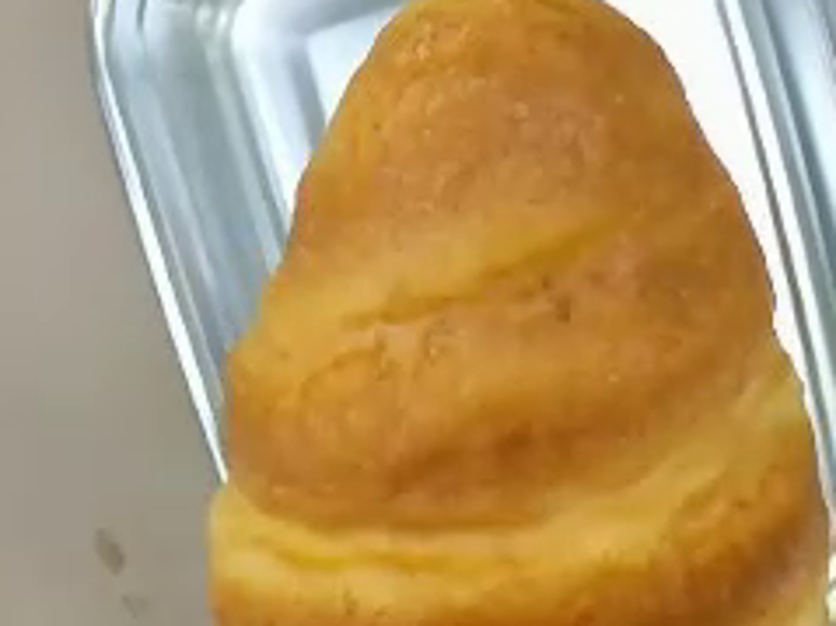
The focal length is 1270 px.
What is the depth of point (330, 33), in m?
0.254
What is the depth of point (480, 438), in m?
0.100
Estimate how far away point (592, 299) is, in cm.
10.0
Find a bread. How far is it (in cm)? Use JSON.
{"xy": [519, 519], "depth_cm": 10.1}
